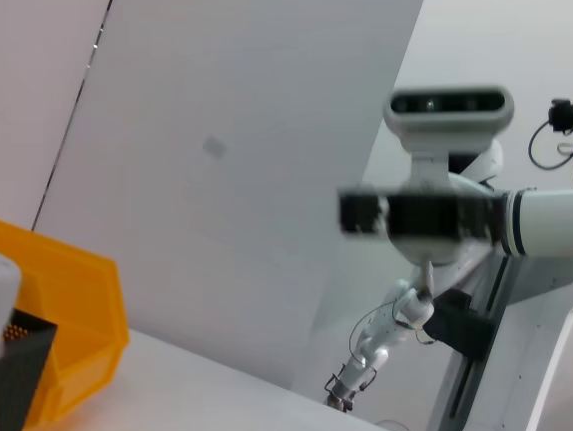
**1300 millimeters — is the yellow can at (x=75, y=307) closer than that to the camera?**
yes

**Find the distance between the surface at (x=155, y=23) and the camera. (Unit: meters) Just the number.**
0.820

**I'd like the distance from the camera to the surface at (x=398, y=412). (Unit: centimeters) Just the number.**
239.4

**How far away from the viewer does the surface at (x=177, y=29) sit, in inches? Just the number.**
32.2

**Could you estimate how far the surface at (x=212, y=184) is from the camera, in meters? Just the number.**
0.813

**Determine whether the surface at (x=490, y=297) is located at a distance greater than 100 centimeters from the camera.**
yes

